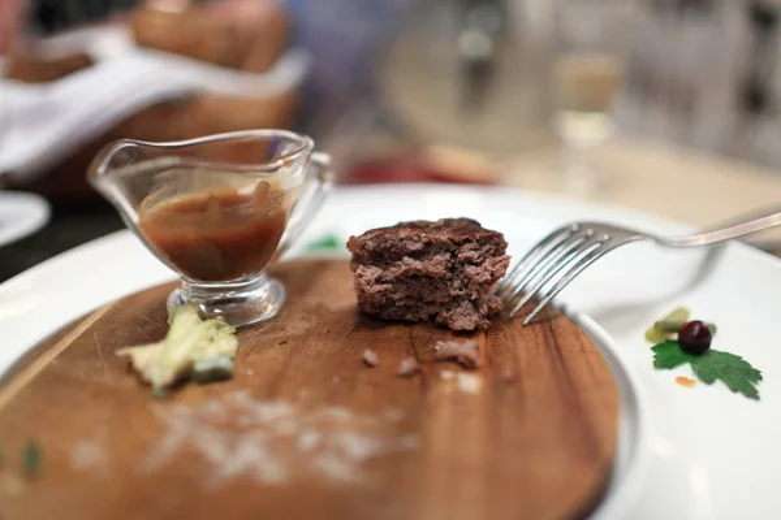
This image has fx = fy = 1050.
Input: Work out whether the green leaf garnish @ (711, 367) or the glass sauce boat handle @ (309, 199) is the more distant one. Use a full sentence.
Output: Of the pair the green leaf garnish @ (711, 367) and the glass sauce boat handle @ (309, 199), the one farther out is the glass sauce boat handle.
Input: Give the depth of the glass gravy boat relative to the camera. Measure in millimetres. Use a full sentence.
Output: The distance between the lens and the glass gravy boat is 333 mm.
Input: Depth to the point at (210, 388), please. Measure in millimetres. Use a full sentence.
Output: The estimated depth of the point at (210, 388) from the camera is 295 mm.
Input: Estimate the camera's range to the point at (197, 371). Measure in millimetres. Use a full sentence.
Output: From the lens, the point at (197, 371) is about 297 mm away.
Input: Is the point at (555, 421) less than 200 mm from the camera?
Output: no
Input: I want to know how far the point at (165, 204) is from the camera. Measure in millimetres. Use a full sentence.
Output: The range from the camera to the point at (165, 204) is 335 mm.
